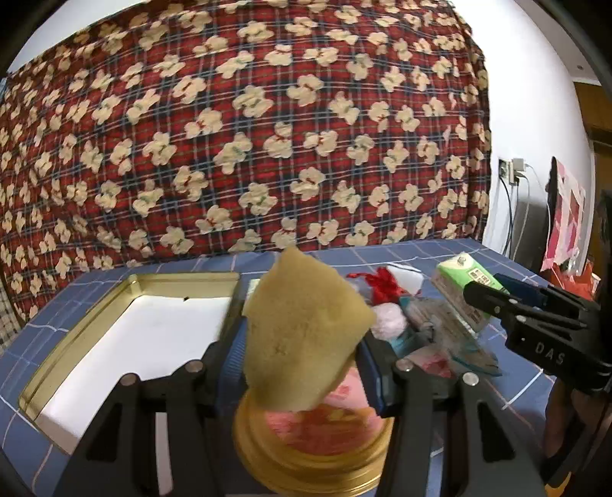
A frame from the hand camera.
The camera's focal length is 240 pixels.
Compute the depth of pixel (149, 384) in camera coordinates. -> ~6.7 centimeters.
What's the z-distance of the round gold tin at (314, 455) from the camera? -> ~9.0 centimeters.
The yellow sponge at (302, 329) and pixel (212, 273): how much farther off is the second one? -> ~22.1 centimeters.
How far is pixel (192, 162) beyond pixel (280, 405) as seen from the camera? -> ~31.4 centimeters.
